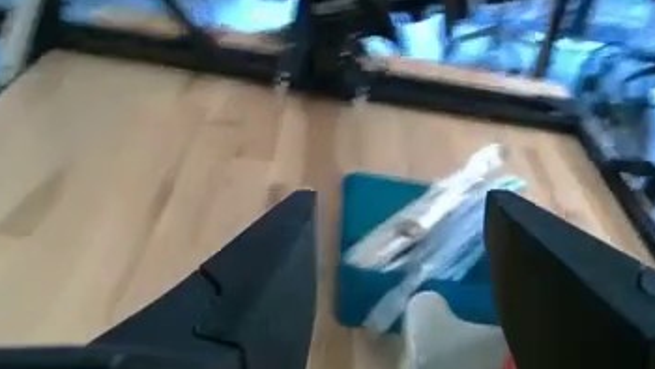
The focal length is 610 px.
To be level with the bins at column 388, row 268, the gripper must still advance 27.4 cm.
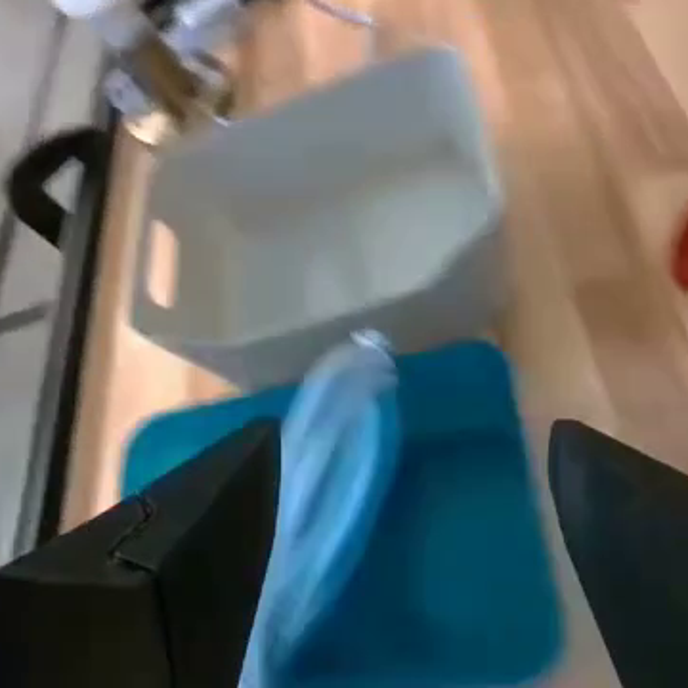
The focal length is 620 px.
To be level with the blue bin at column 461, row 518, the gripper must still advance 14.6 cm.
